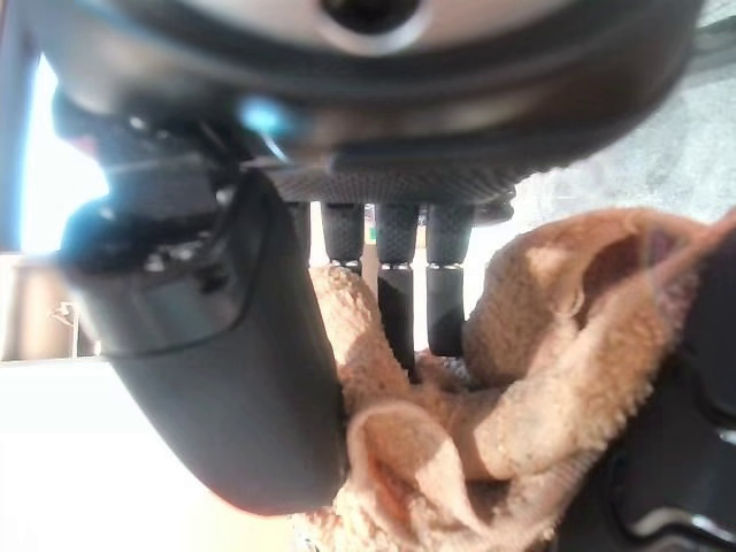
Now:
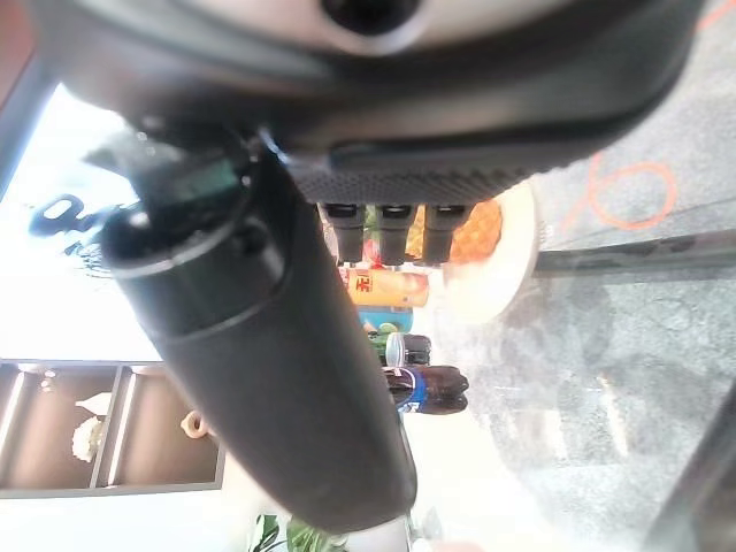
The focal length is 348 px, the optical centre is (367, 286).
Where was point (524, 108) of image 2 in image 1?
on the gripper
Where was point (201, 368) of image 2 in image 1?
on the gripper
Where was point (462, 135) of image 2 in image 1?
on the gripper
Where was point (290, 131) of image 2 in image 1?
on the gripper
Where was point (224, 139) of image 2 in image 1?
on the gripper
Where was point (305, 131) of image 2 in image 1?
on the gripper
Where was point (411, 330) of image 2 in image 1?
hidden
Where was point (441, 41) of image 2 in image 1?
on the gripper
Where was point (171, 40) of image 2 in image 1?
on the gripper
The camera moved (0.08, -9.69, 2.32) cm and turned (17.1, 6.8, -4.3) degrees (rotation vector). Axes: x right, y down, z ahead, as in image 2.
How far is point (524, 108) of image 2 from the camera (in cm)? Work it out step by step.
Match in image 1: it moves with the camera, so can't triangulate
Estimated depth ≈ 5.1 cm
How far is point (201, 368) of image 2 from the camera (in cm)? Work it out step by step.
Match in image 1: it moves with the camera, so can't triangulate
Estimated depth ≈ 5.9 cm
